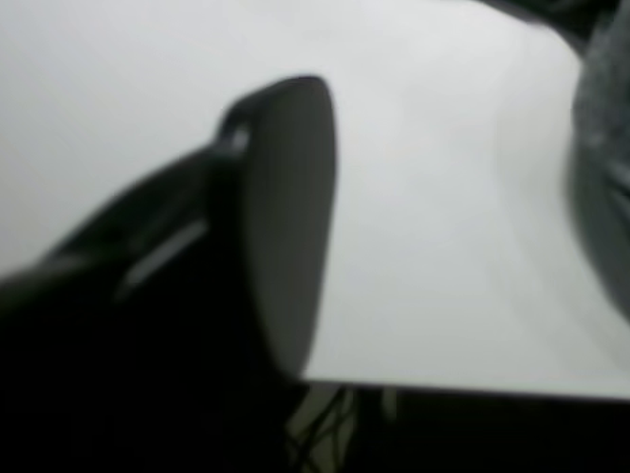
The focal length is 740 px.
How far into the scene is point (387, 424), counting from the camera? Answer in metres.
0.188
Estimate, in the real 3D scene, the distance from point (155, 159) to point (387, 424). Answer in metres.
0.094
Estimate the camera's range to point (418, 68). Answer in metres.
0.208
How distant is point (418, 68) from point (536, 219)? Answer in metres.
0.055
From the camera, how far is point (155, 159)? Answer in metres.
0.215
